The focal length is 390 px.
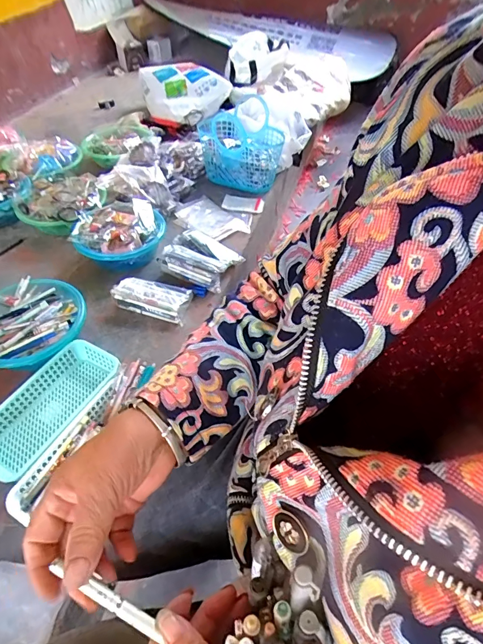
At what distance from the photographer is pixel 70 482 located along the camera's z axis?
0.27m

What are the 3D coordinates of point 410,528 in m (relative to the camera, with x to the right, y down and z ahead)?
(0.053, 0.065, 0.123)

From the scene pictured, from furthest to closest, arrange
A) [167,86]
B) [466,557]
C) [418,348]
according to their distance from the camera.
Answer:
1. [167,86]
2. [418,348]
3. [466,557]

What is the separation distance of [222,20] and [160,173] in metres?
1.63

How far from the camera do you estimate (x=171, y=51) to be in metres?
2.15

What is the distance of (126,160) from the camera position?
1.20 metres

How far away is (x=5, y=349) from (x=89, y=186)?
58.1 centimetres

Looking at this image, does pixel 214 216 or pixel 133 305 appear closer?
pixel 133 305

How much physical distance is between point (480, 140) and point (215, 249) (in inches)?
33.56

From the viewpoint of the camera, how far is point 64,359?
0.78m

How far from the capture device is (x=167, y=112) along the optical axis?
1568 mm

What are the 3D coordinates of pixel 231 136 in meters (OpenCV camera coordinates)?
(-0.033, -0.584, 1.231)

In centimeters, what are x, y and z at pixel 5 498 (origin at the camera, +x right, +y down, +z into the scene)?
(-36.5, 27.3, 60.6)

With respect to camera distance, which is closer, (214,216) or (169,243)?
(169,243)

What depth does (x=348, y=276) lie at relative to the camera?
169mm

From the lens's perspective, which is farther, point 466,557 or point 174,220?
point 174,220

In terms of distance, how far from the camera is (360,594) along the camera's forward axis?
0.600 ft

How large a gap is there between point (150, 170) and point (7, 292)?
0.52m

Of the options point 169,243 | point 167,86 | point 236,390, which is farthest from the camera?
point 167,86

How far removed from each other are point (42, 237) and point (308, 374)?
1151 millimetres

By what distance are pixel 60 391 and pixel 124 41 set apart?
197.3cm

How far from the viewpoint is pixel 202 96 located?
1566 millimetres

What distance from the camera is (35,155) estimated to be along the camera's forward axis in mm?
1249
